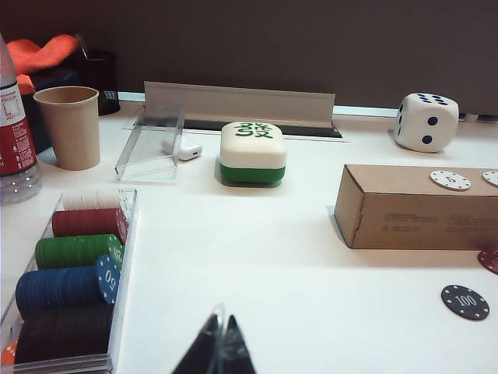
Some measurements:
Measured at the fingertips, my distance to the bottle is 14.5 inches.
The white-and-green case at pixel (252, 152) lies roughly 13.8 inches from the fingertips.
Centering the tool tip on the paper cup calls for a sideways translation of 8.8 inches left.
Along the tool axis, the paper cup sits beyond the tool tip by 13.8 inches.
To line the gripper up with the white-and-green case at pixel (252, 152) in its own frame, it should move 0.1 inches right and 3.7 inches down.
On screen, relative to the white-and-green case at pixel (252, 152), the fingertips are lower.
